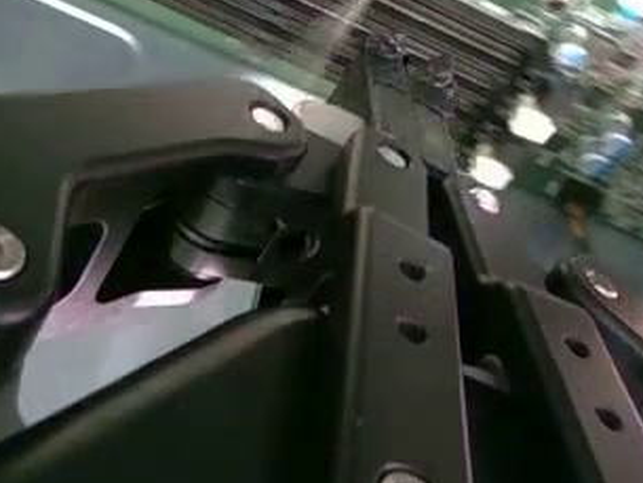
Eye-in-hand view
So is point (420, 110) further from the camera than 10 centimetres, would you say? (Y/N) Y
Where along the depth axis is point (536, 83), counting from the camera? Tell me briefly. Close to 20.6 centimetres.
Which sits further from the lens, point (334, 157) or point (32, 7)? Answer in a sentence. Point (32, 7), it's more distant.
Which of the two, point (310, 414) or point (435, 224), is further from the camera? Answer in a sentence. I think point (435, 224).
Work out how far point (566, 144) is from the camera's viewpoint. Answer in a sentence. I'd say 23.4 centimetres.
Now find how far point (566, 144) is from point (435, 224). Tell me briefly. Straight line: 12.8 centimetres.
